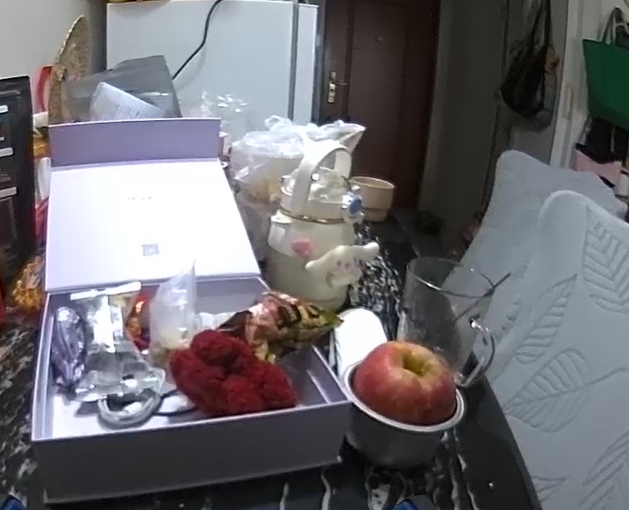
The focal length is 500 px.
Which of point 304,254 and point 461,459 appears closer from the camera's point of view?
point 461,459

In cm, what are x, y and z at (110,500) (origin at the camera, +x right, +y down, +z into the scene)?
(-13.3, 16.3, 28.2)

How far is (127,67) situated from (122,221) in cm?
34.0

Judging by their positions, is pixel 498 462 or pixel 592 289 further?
pixel 592 289

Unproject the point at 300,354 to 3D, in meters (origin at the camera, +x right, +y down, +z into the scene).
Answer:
(-0.012, 0.084, 0.420)

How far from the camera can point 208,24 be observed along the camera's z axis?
1.093 m

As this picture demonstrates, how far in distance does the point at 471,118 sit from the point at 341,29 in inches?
48.63

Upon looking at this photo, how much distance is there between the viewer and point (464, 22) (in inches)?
133.67

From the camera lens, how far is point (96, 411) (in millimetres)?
361

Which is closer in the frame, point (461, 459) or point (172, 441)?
point (172, 441)

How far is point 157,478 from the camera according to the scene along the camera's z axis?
292 millimetres

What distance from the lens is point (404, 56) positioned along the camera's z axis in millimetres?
3784

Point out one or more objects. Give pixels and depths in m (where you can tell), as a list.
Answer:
- metal bowl (397, 444): 0.333 m
- dark red scrunchie (233, 377): 0.339 m
- glass mug (447, 300)
- lilac box (189, 454): 0.295 m

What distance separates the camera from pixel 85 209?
0.525 meters

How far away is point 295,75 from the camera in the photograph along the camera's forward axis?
1.155 metres

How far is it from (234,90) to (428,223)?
282.6 centimetres

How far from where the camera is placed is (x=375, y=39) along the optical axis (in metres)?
3.756

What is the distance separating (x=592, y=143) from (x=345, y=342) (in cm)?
179.8
